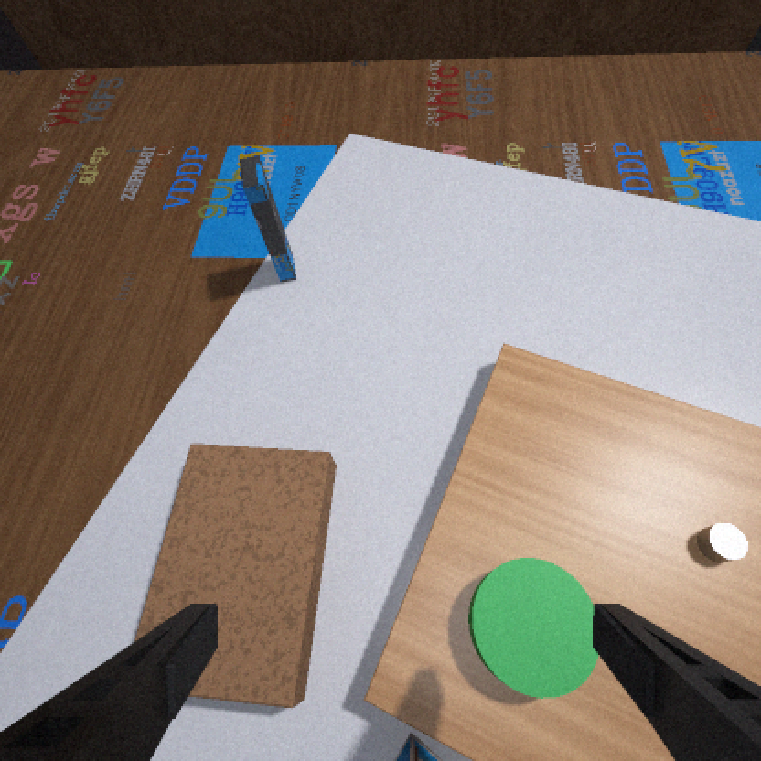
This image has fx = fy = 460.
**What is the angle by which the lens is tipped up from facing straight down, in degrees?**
28°

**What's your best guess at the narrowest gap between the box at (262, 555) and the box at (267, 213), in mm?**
106 millimetres

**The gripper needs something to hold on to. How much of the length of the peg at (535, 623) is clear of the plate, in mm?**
14 millimetres

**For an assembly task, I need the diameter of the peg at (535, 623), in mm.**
42 millimetres

